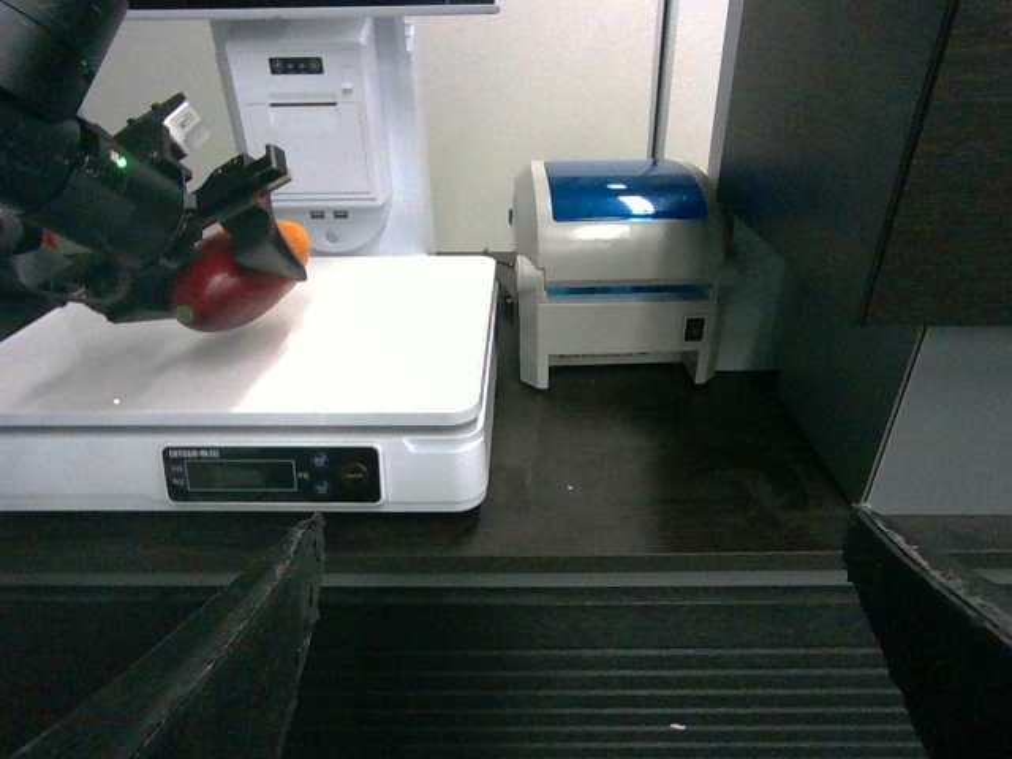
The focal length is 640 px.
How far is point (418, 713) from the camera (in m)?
0.448
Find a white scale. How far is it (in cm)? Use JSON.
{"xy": [135, 441], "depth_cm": 37.4}
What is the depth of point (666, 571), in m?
0.401
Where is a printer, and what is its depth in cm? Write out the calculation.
Position in the image: (620, 241)
Edge pixels: (516, 275), (720, 268)
Apparent span = sqrt((720 - 516)**2 + (275 - 268)**2) = 204 px
Actual span ~ 16.2 cm
Distance = focal length * actual span / apparent span = 640 * 16.2 / 204 = 50.8 cm
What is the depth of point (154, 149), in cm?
32.4
